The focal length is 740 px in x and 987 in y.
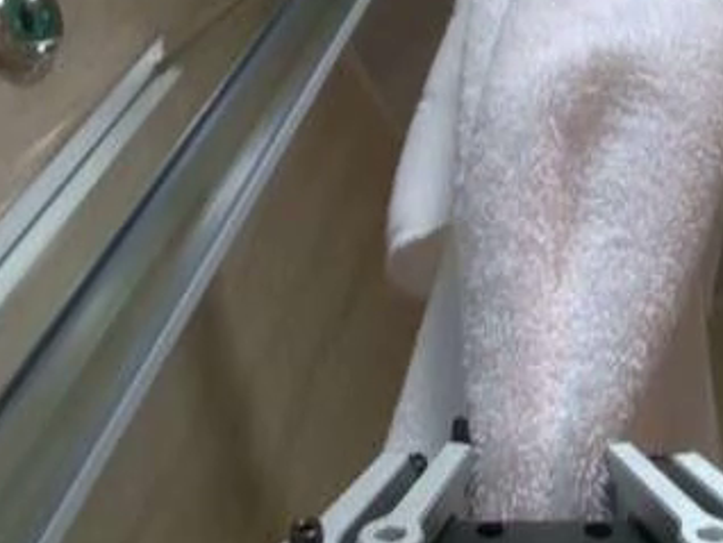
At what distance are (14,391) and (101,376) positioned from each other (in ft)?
0.156

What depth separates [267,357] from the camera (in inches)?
43.91

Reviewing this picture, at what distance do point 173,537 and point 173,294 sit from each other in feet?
1.792

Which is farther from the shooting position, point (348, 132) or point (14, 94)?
point (348, 132)

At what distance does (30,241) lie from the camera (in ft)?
2.826

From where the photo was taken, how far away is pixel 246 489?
104.9 centimetres

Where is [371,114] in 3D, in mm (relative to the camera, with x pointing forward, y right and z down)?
(1372, 22, -218)

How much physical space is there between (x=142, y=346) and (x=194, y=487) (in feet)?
1.867

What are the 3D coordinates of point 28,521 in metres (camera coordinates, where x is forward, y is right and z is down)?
(0.403, -0.159, 0.090)

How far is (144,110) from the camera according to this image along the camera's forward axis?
98.9cm

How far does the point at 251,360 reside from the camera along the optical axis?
1095 millimetres

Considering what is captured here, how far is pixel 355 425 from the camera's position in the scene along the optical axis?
3.964ft

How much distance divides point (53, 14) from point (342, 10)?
45.6 centimetres

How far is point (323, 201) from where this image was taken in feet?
4.130

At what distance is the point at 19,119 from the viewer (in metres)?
0.927

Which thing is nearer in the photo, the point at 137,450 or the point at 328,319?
the point at 137,450

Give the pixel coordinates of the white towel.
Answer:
(610,139)

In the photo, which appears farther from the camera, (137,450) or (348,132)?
(348,132)
